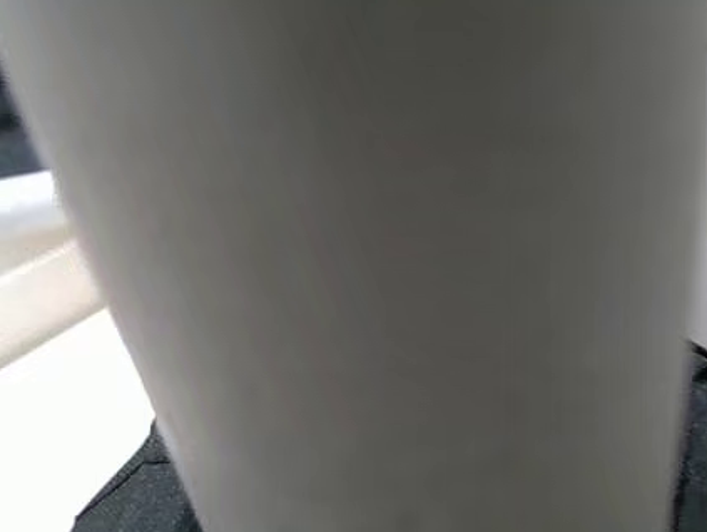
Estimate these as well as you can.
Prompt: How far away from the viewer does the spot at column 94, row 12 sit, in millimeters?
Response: about 44 mm

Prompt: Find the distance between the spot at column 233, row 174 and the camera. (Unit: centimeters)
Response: about 4.5 cm

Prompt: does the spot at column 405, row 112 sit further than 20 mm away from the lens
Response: yes

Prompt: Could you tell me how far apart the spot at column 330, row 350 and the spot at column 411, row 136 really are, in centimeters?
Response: about 1.7 cm

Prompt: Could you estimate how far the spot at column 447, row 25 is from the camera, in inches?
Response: about 1.6 in

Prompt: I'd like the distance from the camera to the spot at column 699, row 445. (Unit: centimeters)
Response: about 6.6 cm

